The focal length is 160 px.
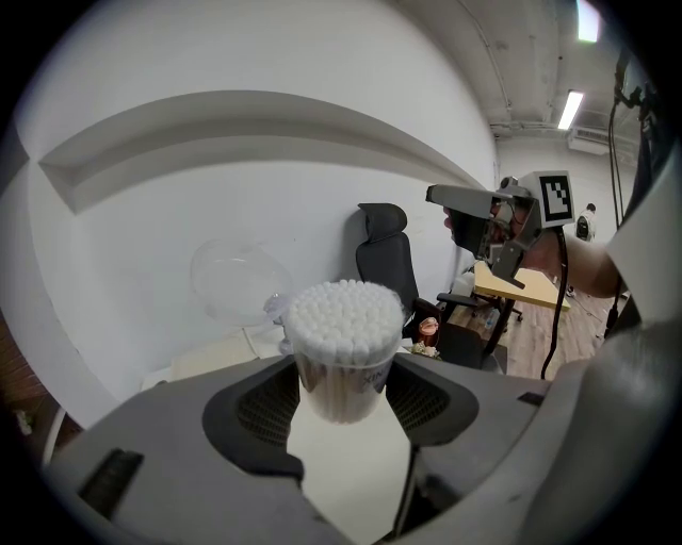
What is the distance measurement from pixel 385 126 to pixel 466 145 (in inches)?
48.74

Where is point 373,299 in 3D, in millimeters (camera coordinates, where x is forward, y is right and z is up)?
(88, 17, -16)

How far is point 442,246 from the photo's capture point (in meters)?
1.428

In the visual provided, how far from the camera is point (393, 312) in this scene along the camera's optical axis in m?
0.082

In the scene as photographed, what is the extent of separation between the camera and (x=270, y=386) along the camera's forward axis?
0.227ft

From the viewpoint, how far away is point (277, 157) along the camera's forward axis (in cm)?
47.7

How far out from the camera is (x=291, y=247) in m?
0.596

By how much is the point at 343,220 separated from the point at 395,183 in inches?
17.26

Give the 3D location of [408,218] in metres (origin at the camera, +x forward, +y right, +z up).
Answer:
(0.990, 0.434, 0.347)

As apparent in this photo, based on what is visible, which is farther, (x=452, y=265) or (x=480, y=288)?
(x=452, y=265)

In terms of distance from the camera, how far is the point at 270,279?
1.873 ft

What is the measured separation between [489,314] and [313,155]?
2.339m

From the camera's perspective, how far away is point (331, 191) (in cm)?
63.5

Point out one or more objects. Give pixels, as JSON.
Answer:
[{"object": "clear plastic cotton swab container", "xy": [344, 341]}]

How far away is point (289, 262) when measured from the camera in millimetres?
605

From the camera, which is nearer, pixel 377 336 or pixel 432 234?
pixel 377 336

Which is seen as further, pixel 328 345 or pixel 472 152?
pixel 472 152

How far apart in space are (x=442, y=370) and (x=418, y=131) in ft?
3.292
